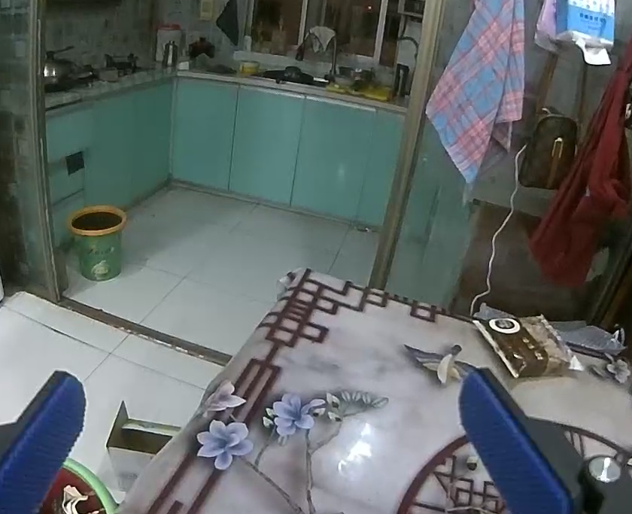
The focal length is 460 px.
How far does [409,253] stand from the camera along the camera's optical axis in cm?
129.4

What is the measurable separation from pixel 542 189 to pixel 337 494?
0.910m

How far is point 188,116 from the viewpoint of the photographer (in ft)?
8.780

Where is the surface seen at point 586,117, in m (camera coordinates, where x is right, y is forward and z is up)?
(0.654, 0.937, 0.323)

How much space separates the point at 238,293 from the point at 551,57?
1525 millimetres

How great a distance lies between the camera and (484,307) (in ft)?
4.029

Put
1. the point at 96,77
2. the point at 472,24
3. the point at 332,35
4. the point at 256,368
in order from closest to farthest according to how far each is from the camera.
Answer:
the point at 256,368, the point at 472,24, the point at 96,77, the point at 332,35

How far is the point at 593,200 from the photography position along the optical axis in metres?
0.909

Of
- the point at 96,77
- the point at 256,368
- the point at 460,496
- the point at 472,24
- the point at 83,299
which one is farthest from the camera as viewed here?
the point at 96,77

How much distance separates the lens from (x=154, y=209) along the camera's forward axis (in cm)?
258.6

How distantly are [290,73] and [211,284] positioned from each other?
1.530 m

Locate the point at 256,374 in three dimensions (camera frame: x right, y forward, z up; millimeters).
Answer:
(-73, 562, -147)

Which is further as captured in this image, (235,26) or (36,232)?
(235,26)

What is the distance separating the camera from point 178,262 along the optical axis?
2126 mm

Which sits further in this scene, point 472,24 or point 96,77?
point 96,77

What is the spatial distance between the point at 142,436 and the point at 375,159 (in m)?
1.951

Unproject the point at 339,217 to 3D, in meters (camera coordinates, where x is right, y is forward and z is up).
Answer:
(0.143, 2.771, 0.234)

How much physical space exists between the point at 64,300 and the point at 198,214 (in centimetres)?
105.3

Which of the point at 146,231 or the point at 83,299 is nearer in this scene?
the point at 83,299

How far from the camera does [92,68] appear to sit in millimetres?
2029

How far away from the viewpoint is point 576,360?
0.633 m

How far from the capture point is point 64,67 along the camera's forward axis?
177.8 centimetres

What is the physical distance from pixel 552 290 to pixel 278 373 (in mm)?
945
